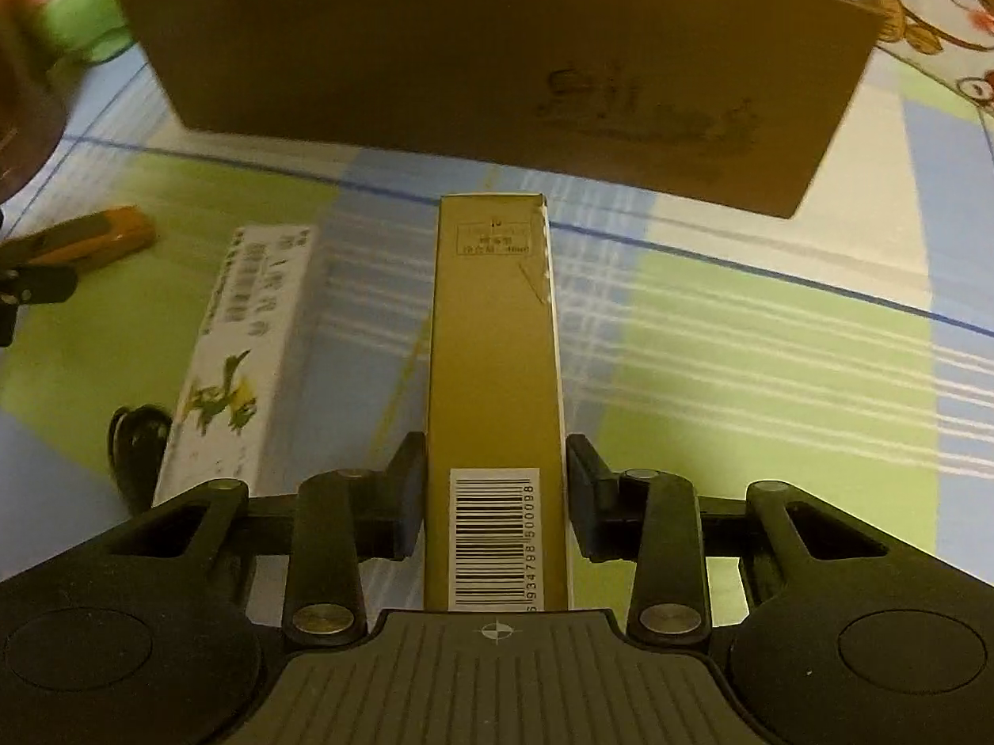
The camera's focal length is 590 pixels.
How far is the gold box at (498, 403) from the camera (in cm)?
13.1
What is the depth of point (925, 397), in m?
0.207
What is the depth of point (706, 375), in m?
0.221
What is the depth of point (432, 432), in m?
0.126
